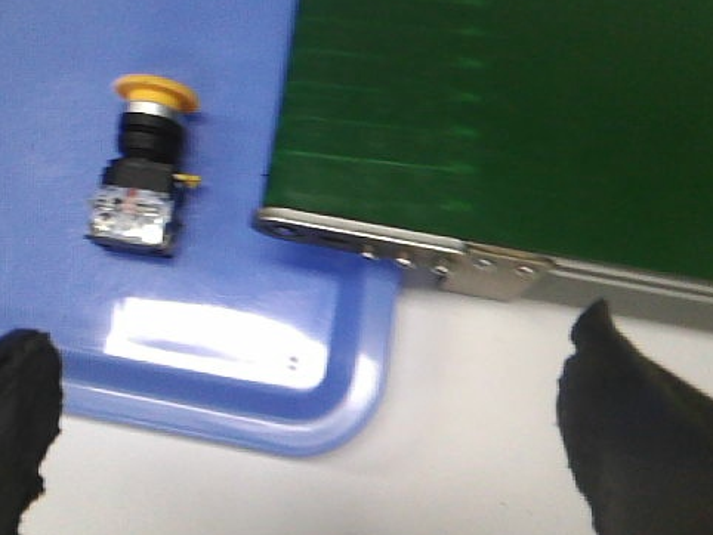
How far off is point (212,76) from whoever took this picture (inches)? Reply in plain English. The distance from the camera to point (212,76) is 14.0in.
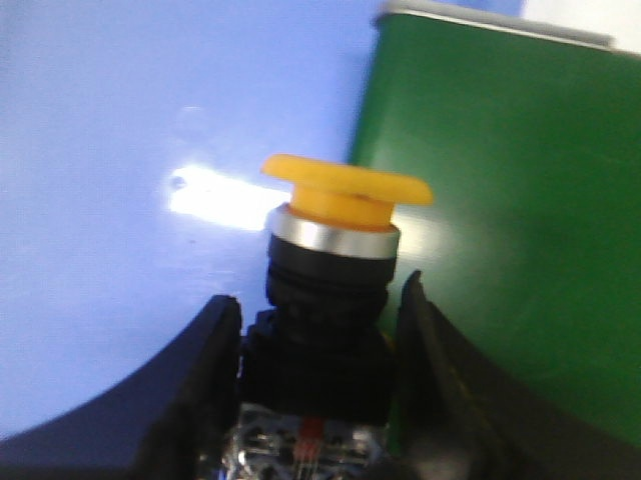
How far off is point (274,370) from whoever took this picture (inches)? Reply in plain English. The distance from the camera to point (274,370) is 4.2in.
